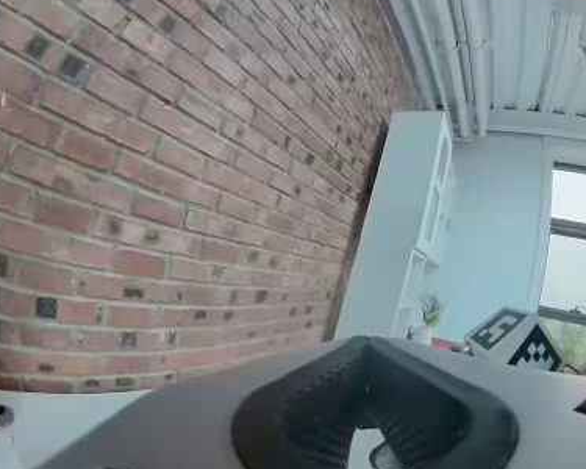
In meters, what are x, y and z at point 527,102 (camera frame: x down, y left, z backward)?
(-1.253, -2.081, -1.281)

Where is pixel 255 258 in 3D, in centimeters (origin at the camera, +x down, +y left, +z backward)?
(7.1, 11.1, -71.3)

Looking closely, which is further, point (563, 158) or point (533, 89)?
point (563, 158)

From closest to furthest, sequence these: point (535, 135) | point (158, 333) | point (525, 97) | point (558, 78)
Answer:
point (158, 333) < point (558, 78) < point (525, 97) < point (535, 135)

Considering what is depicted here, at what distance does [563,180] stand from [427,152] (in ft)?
6.796

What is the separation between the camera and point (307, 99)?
0.710m

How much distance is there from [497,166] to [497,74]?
2.776ft

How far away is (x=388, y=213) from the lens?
939 millimetres

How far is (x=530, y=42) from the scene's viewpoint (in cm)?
80.3

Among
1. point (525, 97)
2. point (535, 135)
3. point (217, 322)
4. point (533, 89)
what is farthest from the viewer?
point (535, 135)

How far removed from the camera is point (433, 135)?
865 millimetres

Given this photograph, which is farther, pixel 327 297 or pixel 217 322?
pixel 327 297

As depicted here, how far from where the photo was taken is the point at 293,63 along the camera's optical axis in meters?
0.635

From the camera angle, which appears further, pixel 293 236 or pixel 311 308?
pixel 311 308

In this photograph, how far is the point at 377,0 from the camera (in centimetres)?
82.5

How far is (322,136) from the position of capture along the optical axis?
80.4 cm

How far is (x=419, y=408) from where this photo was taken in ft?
0.218

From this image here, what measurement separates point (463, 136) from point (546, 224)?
3.687 ft

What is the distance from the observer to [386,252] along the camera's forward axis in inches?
35.87

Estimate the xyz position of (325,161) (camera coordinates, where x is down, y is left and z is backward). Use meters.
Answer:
(-0.269, -0.114, -0.846)

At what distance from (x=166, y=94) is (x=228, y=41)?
0.209m

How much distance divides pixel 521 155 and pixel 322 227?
212.1 centimetres

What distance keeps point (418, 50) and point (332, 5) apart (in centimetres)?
91.9
